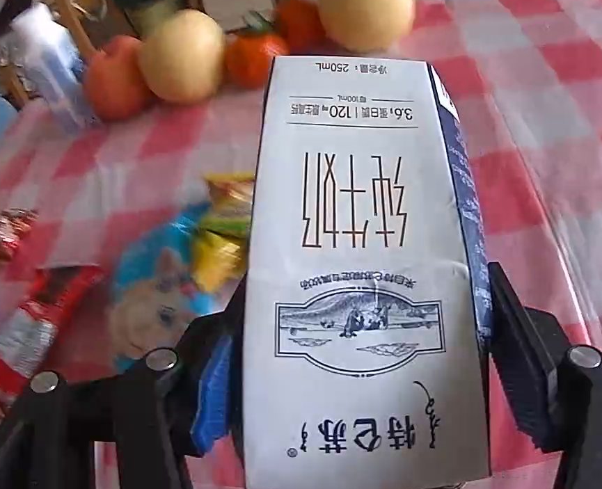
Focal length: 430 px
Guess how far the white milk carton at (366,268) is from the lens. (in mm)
96 millimetres
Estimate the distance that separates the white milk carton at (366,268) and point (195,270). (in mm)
119 millimetres
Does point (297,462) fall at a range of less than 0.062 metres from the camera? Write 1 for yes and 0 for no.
0
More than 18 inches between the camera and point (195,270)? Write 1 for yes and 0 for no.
0
